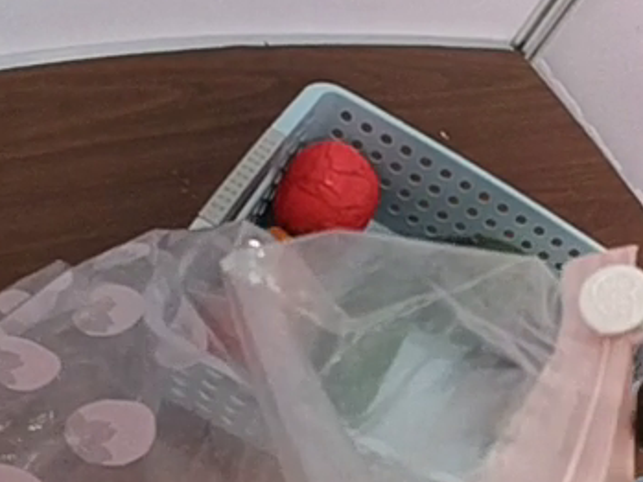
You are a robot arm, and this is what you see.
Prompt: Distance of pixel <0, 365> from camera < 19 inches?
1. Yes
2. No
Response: 1. Yes

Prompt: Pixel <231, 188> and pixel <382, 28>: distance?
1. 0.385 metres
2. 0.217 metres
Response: 1. 0.385 metres

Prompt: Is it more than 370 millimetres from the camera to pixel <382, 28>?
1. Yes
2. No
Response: 1. Yes

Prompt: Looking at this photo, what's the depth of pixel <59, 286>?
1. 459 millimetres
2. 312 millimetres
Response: 2. 312 millimetres

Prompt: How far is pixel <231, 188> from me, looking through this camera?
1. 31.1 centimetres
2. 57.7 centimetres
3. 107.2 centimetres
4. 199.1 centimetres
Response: 1. 31.1 centimetres

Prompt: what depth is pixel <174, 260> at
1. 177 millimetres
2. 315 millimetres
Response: 2. 315 millimetres

